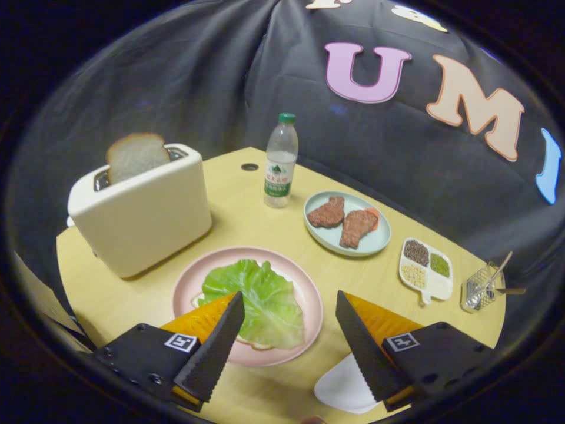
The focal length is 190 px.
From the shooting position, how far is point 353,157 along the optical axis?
2.080 ft

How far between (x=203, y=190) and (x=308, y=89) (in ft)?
1.973

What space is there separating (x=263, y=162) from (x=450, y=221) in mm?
699

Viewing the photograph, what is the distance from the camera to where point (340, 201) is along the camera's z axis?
1.554ft

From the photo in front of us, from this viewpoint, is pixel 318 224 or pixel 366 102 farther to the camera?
pixel 366 102

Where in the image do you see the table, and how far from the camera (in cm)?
(246, 200), 46.2 cm

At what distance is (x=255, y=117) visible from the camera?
0.712 meters

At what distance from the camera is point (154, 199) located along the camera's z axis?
0.701 feet

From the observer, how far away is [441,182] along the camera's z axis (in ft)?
1.487

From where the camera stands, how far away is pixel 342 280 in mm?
311

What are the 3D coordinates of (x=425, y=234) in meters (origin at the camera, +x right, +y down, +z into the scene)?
(0.398, 0.069, 0.430)

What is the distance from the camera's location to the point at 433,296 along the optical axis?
258mm

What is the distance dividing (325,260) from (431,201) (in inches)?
18.49

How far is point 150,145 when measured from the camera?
0.201 meters

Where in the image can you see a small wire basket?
(481,289)

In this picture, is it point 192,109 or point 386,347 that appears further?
point 192,109

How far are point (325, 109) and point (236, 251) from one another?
2.020ft

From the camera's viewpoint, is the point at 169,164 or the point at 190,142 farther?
the point at 190,142

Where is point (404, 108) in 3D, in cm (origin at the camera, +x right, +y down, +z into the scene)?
(36.6, -37.6, 42.3)
